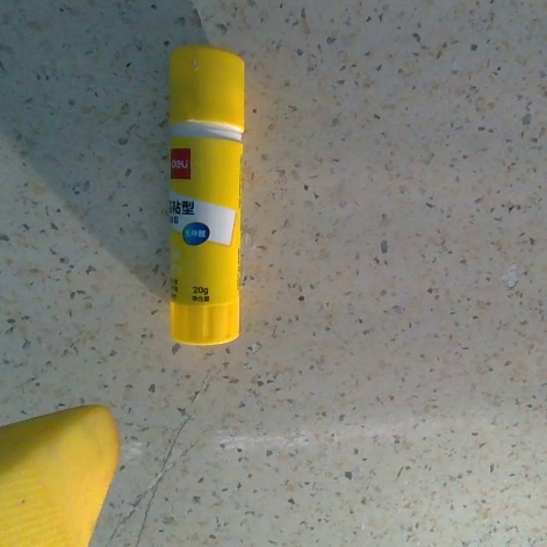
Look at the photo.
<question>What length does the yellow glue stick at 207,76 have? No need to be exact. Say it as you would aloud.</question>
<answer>four inches</answer>
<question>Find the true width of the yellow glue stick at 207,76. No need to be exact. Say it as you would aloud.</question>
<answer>one inch</answer>
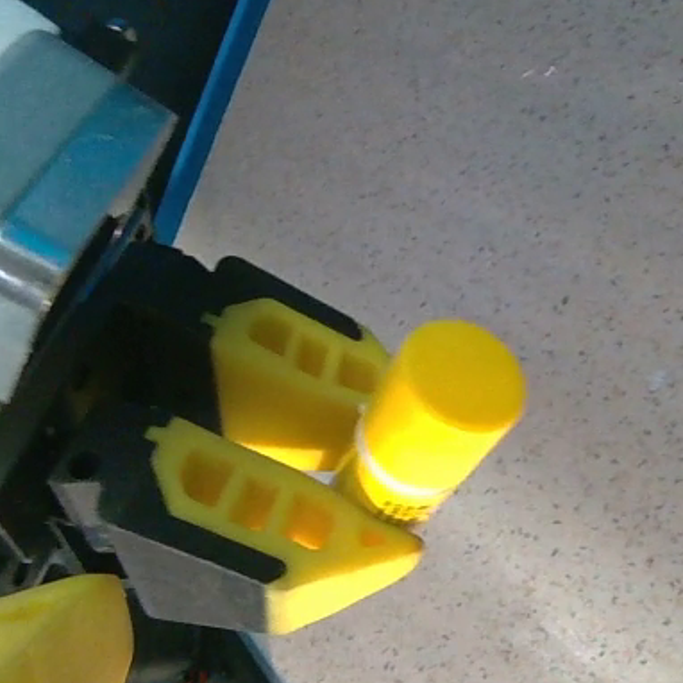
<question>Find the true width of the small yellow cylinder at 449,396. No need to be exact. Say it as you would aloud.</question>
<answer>one inch</answer>
